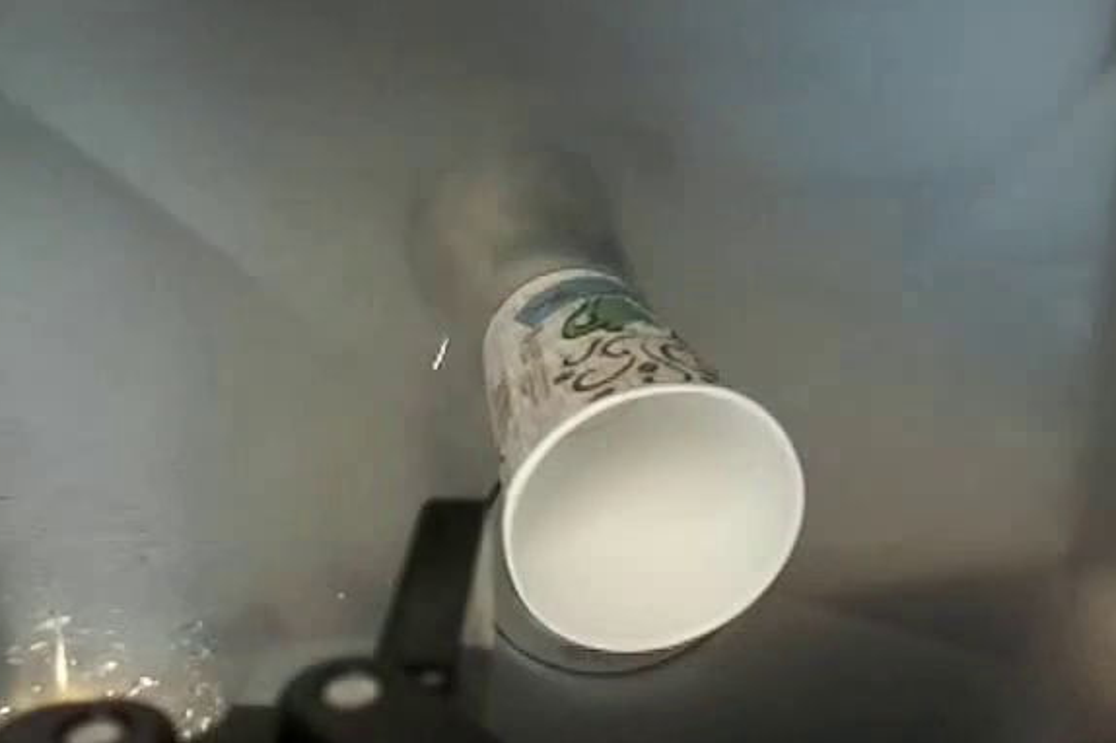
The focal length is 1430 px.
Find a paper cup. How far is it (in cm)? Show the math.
Location: (656, 485)
Edges: (506, 470), (790, 445)
Span in pixels = sqrt((790 - 506)^2 + (470 - 445)^2) = 285 px
Actual span: about 8.1 cm
Depth = focal length * actual span / span in pixels = 1430 * 8.1 / 285 = 40.6 cm
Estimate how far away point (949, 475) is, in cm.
56.3
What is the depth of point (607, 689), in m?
0.57
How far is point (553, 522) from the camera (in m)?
0.40
